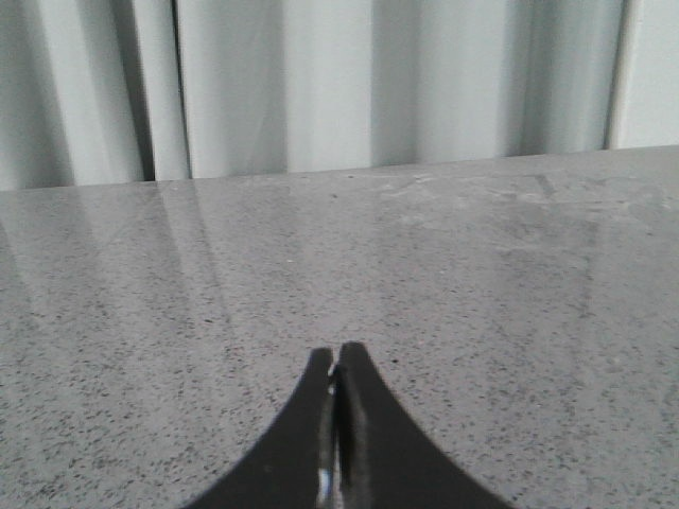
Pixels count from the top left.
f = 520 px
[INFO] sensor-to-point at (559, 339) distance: 29.3 cm
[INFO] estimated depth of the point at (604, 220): 45.0 cm
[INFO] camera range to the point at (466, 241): 42.7 cm
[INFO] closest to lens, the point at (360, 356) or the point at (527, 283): the point at (360, 356)
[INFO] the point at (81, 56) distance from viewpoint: 61.1 cm
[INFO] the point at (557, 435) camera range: 22.8 cm
